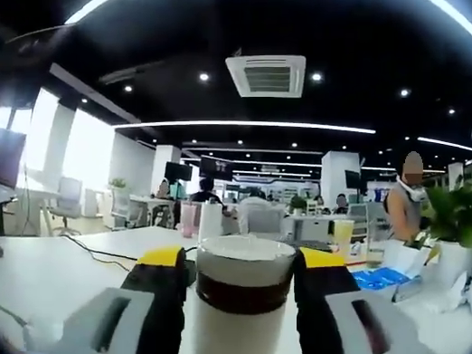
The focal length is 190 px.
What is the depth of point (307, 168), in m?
5.25
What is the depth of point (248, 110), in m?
3.93
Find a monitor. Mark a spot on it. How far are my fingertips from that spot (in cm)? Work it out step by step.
Where the fingertips would meet: pixel (254, 242), depth ≈ 12.8 cm
Monitor: pixel (176, 172), depth ≈ 392.4 cm
Ahead = object depth − fingertip depth = 392.4 − 12.8 = 379.6 cm
Right of the fingertips ≈ -132.2 cm
Down from the fingertips ≈ 12.2 cm
Distance = √(ahead² + right² + down²) = √(379.6² + (-132.2)² + 12.2²) = 402.1 cm
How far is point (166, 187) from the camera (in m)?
4.09
